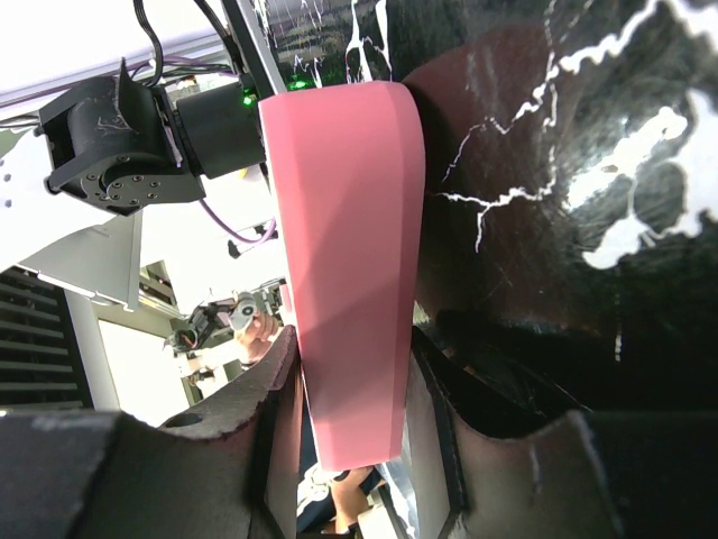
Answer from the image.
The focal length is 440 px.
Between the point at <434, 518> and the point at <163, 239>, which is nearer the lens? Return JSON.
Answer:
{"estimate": "point at <434, 518>"}
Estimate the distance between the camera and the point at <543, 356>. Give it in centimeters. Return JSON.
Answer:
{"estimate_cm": 7.7}
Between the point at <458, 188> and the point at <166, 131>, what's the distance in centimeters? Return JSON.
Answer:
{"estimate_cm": 29.3}
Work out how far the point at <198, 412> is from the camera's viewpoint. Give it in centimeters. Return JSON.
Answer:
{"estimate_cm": 7.6}
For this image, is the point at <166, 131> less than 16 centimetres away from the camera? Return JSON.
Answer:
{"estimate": false}
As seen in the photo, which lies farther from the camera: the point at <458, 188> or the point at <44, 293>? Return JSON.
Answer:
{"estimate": "point at <44, 293>"}
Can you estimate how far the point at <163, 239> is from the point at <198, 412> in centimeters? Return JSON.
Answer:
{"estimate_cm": 348.8}
